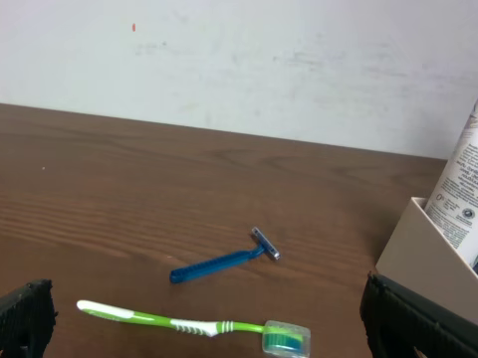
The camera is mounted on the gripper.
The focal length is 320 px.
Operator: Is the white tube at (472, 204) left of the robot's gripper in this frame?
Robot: No.
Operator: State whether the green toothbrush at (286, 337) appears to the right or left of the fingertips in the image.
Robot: Right.
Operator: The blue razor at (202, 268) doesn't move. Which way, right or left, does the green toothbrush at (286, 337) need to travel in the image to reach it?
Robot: Left.
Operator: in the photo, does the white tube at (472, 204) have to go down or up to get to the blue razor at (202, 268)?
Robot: Down.
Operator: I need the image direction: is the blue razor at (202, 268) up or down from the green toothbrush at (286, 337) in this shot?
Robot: Up.
